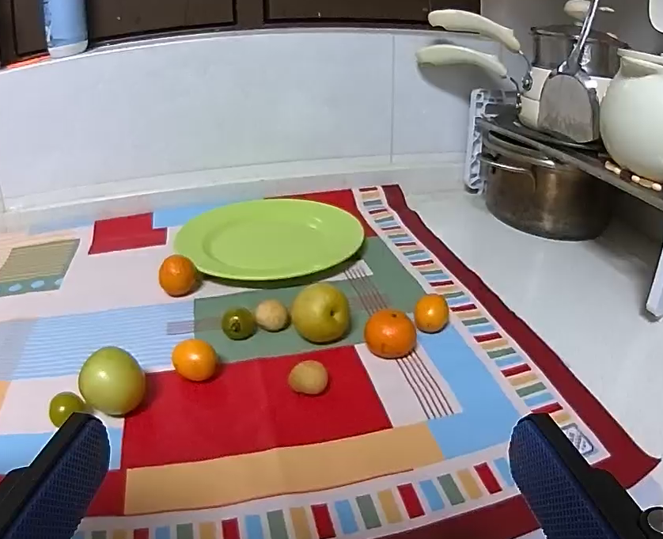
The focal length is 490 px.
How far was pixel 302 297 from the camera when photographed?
40.2 centimetres

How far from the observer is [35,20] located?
0.547 m

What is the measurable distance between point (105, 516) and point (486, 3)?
84.0 cm

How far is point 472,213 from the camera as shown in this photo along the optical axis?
0.683 meters

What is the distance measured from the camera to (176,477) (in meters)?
0.281

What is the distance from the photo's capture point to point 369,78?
0.664 m

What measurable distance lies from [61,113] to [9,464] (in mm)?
483

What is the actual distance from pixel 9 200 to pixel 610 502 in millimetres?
757

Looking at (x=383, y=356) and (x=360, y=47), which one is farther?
(x=360, y=47)

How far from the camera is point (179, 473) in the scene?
283mm

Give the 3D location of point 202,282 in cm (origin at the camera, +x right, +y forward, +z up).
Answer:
(-13.5, 50.2, -1.4)

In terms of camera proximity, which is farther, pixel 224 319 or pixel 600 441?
pixel 224 319

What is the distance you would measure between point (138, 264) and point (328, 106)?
342 mm

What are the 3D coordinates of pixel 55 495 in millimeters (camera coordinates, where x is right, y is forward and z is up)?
(-54, 78, -45)

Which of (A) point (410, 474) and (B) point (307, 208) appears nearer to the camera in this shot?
(A) point (410, 474)

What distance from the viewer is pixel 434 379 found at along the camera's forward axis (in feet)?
1.215

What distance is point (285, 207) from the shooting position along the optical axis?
64.8cm

